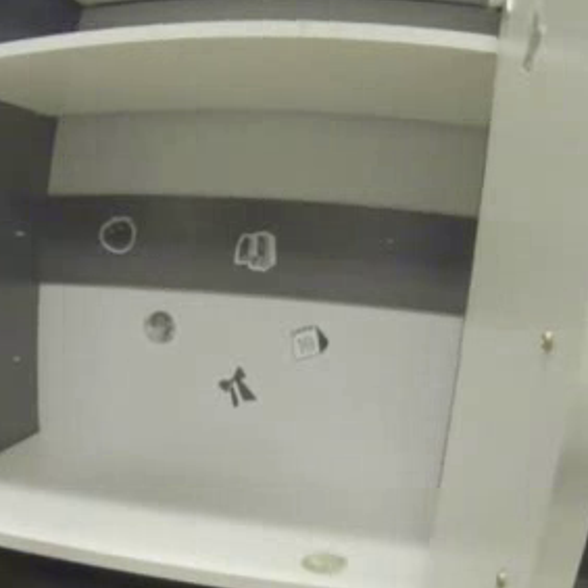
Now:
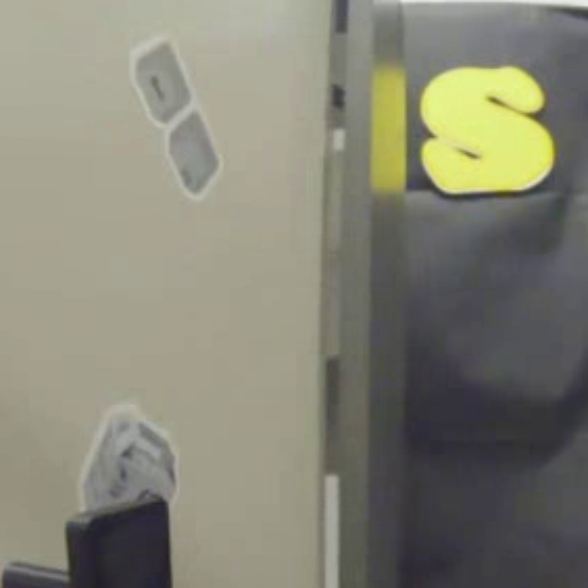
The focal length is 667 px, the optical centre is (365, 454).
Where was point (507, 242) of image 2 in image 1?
hidden
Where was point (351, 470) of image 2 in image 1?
moved
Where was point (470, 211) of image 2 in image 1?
hidden
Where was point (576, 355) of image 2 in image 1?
out of view
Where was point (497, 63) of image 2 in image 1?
out of view
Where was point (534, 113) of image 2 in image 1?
out of view
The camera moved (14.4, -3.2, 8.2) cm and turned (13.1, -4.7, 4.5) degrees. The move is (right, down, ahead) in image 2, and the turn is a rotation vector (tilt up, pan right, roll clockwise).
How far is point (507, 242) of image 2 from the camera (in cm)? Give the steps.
Match in image 1: hidden, so can't triangulate
Depth by eye ≈ 85.2 cm
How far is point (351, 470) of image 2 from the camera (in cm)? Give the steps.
Match in image 1: it moved, so can't triangulate
Depth by eye ≈ 30.9 cm
